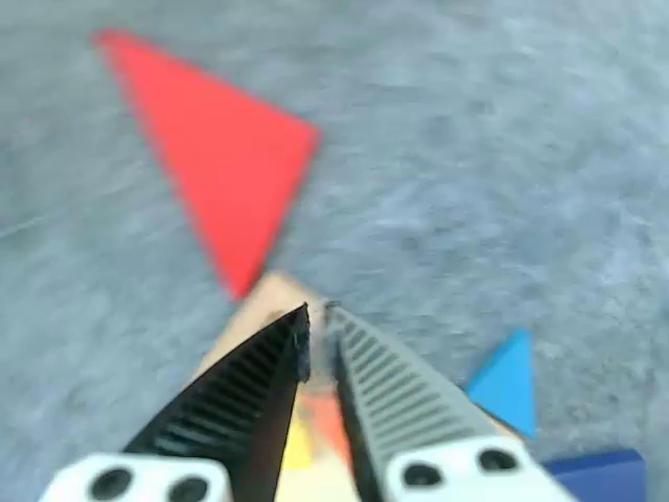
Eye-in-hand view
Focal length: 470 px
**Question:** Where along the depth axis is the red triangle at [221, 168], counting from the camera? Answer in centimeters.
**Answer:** roughly 16.6 centimetres

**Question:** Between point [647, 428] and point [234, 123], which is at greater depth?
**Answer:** point [647, 428]

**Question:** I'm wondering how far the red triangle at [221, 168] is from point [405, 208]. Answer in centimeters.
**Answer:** roughly 6.6 centimetres

